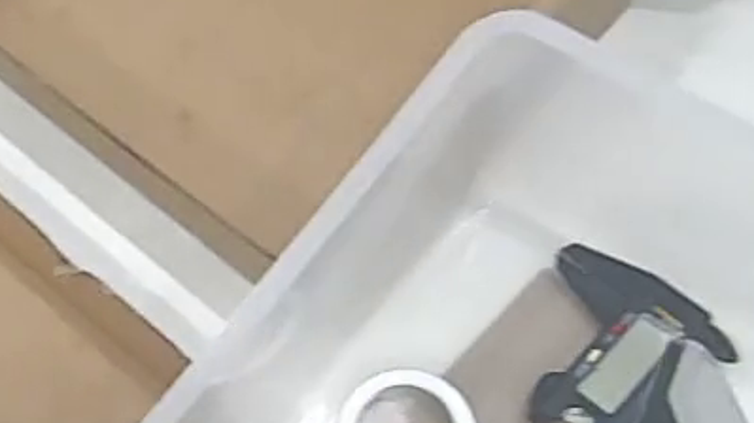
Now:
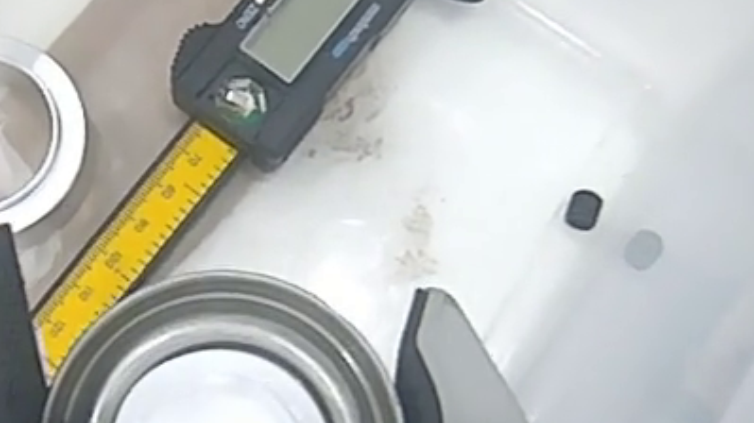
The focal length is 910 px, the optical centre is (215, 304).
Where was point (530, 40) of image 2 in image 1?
out of view
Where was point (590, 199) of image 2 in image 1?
out of view
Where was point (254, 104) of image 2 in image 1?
out of view
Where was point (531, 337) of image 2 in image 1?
out of view
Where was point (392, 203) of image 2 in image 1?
out of view
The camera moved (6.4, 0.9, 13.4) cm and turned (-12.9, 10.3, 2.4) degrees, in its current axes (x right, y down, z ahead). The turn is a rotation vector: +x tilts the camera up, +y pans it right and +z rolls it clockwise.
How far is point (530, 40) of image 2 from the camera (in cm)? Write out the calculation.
Same point in image 1: out of view, so can't triangulate
Depth ≈ 22.5 cm
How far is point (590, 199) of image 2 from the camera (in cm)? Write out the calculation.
Same point in image 1: out of view, so can't triangulate
Depth ≈ 21.4 cm
